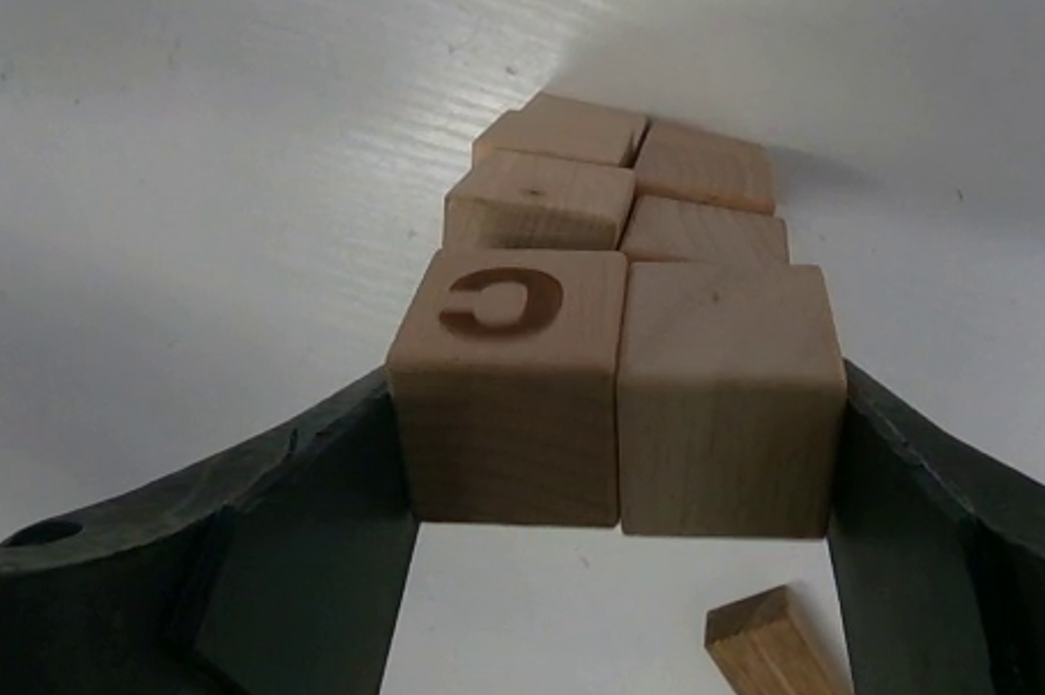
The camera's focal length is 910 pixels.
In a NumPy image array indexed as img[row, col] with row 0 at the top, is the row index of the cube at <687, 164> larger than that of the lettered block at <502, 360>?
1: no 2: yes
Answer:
1
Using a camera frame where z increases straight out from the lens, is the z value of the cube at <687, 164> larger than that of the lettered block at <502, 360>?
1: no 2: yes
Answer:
2
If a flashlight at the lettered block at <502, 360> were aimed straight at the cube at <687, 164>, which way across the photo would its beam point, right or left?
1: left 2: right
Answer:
2
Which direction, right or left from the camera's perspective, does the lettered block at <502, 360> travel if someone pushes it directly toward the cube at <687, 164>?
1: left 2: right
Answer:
2
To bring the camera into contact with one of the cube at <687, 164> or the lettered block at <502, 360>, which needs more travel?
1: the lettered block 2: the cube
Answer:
2
